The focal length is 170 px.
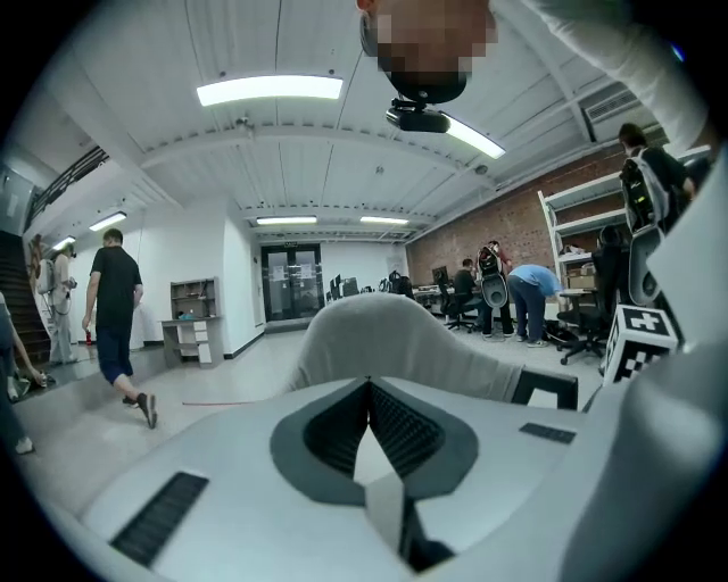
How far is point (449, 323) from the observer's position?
308.1cm

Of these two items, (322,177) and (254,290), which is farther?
(254,290)

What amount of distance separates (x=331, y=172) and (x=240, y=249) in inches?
94.20

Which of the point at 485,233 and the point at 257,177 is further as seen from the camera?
the point at 485,233

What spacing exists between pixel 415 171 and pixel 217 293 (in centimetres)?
390.6

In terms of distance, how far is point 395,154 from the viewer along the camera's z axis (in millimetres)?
1945

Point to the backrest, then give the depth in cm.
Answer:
(387, 341), 36.7 cm

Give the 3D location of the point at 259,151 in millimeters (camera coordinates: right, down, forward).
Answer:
(-1430, -1935, 1739)

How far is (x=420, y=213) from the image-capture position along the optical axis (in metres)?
4.243

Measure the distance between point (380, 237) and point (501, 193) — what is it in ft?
10.613

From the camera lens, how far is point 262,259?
423.1cm

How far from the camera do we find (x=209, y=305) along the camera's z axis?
6.826 ft

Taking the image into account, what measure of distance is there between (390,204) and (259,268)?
3.778 meters

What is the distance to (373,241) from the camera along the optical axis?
4.987 metres

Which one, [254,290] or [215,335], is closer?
[215,335]

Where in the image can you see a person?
(115, 325)

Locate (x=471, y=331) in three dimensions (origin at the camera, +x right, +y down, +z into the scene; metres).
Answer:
(1.857, 0.689, 2.612)

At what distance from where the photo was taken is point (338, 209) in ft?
12.209

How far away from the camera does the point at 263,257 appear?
13.906 ft
